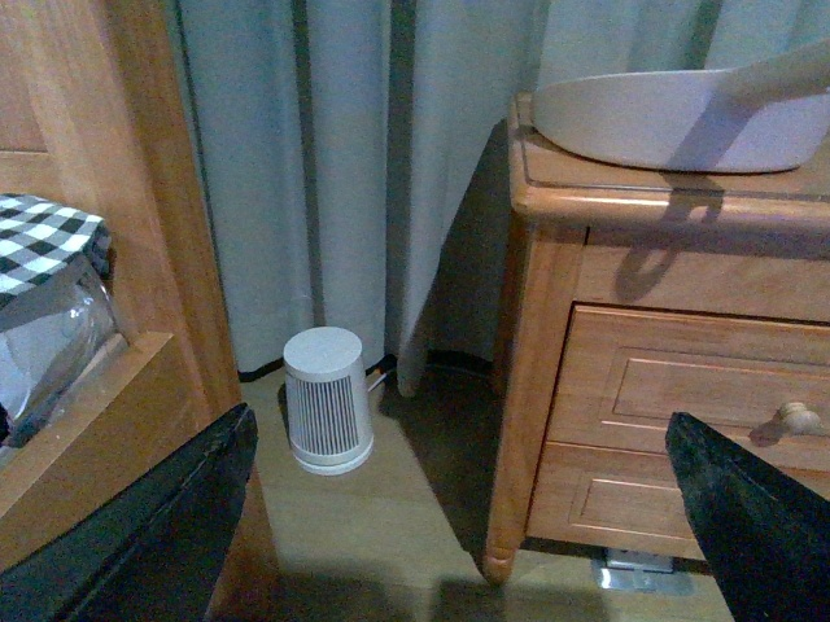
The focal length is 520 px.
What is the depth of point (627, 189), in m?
0.349
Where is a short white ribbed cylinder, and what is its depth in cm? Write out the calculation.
Location: (328, 394)
Endpoints: (320, 326), (334, 475)
Apparent span = √((334 - 320)² + (475 - 326)²) = 150 px
Actual span ≈ 22.8 cm
Depth = focal length · actual span / apparent span = 520 · 22.8 / 150 = 79.0 cm
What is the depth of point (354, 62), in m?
0.653
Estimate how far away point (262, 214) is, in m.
0.790
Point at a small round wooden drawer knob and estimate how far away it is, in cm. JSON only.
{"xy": [799, 419], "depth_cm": 40.4}
